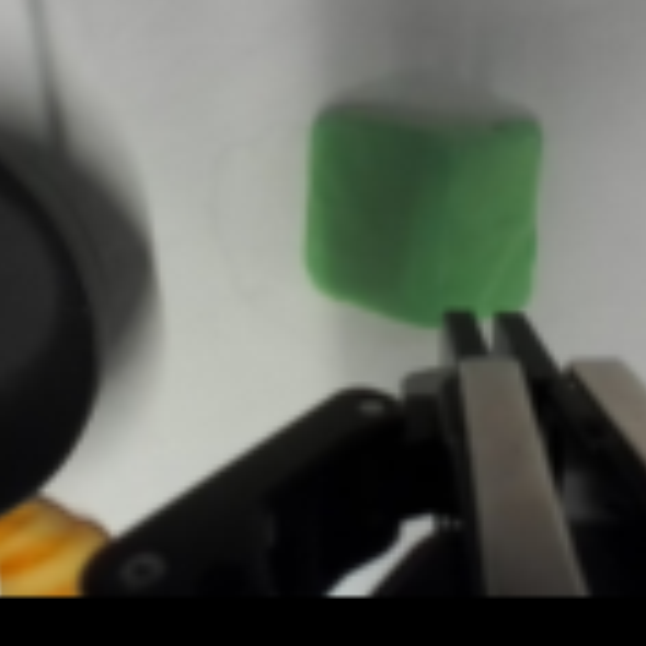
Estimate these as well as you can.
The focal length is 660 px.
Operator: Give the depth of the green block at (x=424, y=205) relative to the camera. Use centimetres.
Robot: 24.3 cm.
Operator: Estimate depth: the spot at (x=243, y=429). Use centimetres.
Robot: 32.3 cm.
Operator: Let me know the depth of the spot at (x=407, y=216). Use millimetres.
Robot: 248 mm.
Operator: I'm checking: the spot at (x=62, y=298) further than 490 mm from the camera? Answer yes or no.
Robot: No.
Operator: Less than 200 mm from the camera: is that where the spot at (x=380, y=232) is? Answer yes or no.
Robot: No.
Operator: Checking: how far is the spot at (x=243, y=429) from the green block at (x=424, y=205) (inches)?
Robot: 5.7 in.
